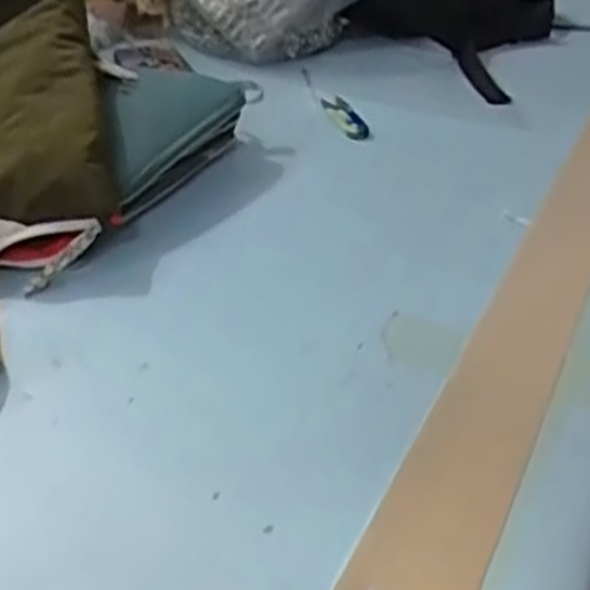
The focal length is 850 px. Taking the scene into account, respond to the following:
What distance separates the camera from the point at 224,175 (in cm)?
75.2

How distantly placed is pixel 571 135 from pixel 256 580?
920 millimetres

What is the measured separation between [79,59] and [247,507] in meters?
0.406

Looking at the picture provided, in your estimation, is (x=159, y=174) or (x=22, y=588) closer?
(x=22, y=588)

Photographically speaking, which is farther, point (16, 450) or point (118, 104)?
point (118, 104)

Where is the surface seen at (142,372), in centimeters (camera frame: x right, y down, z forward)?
(-9.3, 4.7, 51.5)

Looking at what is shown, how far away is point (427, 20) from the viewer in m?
0.998

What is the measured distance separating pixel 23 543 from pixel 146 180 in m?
0.326

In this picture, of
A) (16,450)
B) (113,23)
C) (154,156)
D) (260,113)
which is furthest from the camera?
(113,23)

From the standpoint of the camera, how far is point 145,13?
0.989 meters

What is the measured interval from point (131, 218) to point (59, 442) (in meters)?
0.236

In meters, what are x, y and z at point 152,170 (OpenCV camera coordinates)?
(-0.112, -0.098, 0.662)

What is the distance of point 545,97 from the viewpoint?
108.8 cm

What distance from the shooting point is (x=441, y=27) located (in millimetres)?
1002

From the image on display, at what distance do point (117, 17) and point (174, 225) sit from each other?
456 millimetres

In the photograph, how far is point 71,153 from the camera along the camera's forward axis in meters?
0.593

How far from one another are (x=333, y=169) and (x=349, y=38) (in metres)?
0.309

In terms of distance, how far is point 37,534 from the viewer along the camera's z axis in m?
0.408

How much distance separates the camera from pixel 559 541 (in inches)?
16.96

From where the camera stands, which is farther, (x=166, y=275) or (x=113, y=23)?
(x=113, y=23)

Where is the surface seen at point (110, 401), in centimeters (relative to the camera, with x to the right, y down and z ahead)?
(-10.8, 6.2, 49.7)

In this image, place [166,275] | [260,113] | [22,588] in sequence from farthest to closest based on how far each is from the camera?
1. [260,113]
2. [166,275]
3. [22,588]

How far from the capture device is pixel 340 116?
83.8cm
